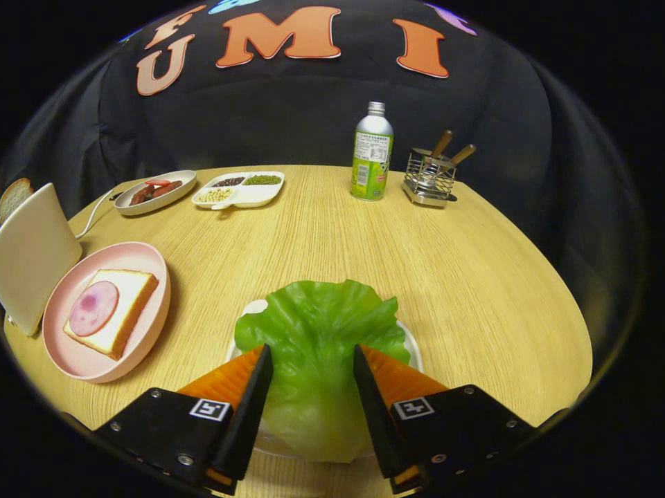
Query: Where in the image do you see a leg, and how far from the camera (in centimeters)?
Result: I can't see the leg here.
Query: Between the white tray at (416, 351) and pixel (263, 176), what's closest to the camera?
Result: the white tray at (416, 351)
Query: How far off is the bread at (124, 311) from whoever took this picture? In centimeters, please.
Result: 13.4 centimeters
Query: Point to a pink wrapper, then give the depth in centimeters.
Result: There isn't a pink wrapper in this view.
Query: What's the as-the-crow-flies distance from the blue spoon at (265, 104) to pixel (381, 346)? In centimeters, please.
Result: There isn't a blue spoon in this view.
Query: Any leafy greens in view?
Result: yes
